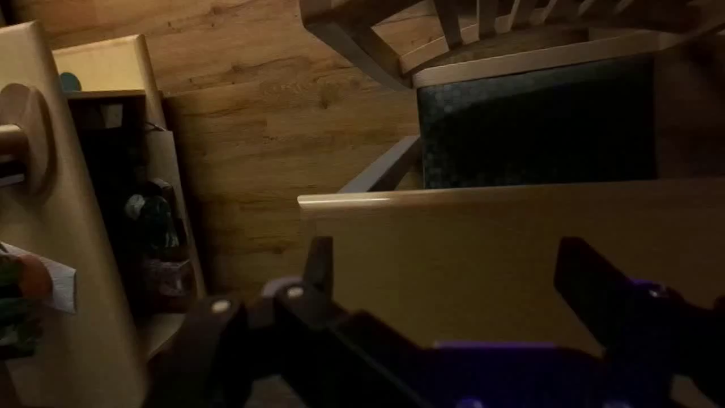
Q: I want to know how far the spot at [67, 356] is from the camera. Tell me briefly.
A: Looking through the camera, the spot at [67, 356] is about 117.3 cm away.
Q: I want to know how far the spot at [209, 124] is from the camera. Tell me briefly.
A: Looking through the camera, the spot at [209, 124] is about 136.2 cm away.
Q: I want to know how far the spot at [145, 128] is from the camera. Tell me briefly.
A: Looking through the camera, the spot at [145, 128] is about 128.7 cm away.
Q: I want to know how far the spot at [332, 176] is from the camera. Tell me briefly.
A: Looking through the camera, the spot at [332, 176] is about 132.0 cm away.
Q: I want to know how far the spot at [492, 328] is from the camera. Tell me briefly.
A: Looking through the camera, the spot at [492, 328] is about 51.5 cm away.
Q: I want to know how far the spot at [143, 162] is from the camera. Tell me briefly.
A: Looking through the camera, the spot at [143, 162] is about 131.4 cm away.
